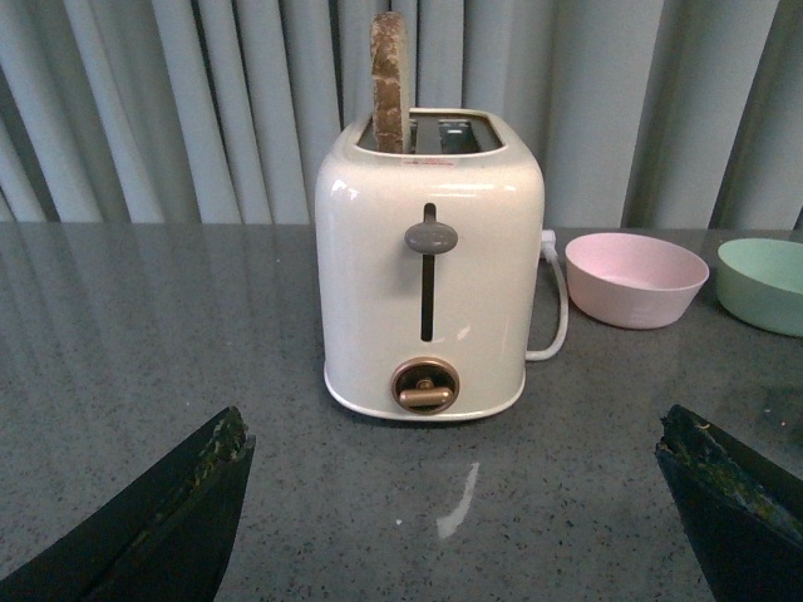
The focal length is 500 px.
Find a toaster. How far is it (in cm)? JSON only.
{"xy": [428, 232], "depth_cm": 22.0}
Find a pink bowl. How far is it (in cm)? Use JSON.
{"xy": [640, 276], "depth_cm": 47.9}
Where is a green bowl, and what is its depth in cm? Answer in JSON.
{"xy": [776, 306], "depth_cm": 39.7}
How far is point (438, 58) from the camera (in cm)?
52.3
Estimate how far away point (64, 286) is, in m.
0.49
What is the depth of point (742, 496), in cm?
7.7
